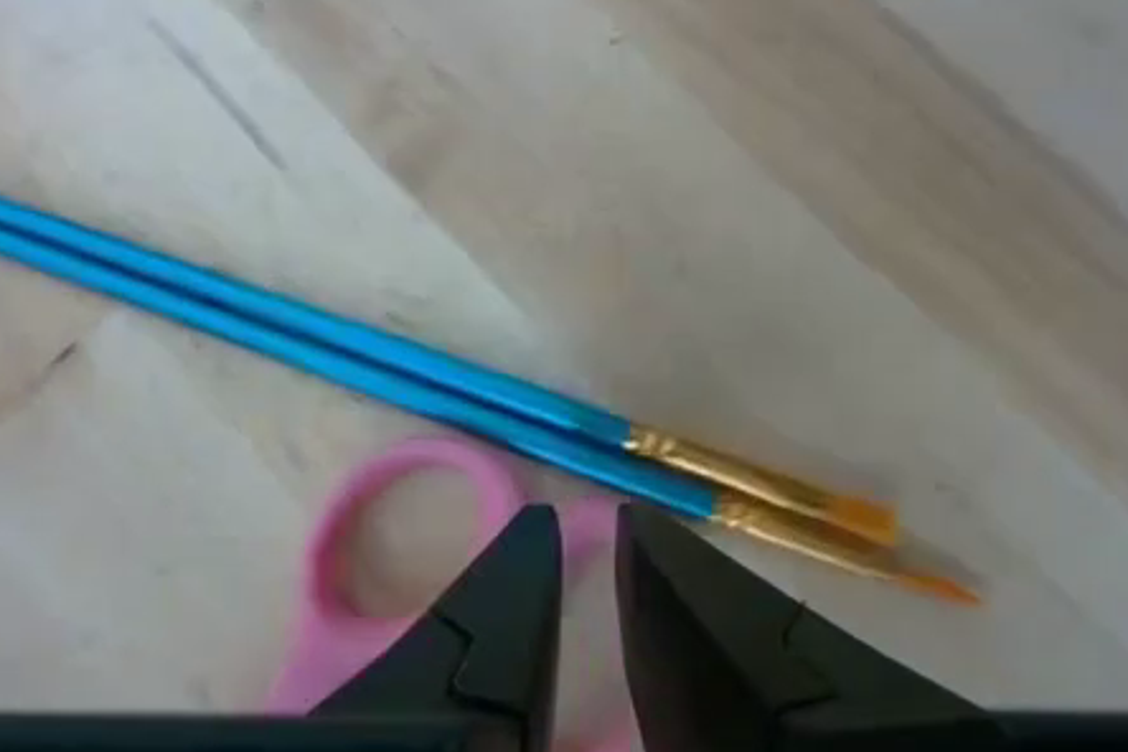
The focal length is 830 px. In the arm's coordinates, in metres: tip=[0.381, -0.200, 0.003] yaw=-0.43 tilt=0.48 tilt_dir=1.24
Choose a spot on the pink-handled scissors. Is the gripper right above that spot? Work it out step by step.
Pink-handled scissors: pixel (341, 638)
Where the gripper would land: (588, 530)
Error right in the image: about -0.037 m
Error up in the image: about -0.017 m
Image right, in the arm's axes = (cos(yaw), sin(yaw)) = (cos(-0.43), sin(-0.43)) = (0.909, -0.417)
Image up, in the arm's axes = (-sin(yaw), cos(yaw)) = (0.417, 0.909)
Move = error right * image right + error up * image up = -0.037 * (0.909, -0.417) + (-0.017) * (0.417, 0.909) = (-0.041, 0.000) m
New position = tip + move = (0.381, -0.200) + (-0.041, 0.000) = (0.340, -0.200) m
Distance to move = sqrt((-0.041)^2 + 0.000^2) = 0.041 m
Lined up (within 0.02 m)? 0.041 >= 0.02, so no
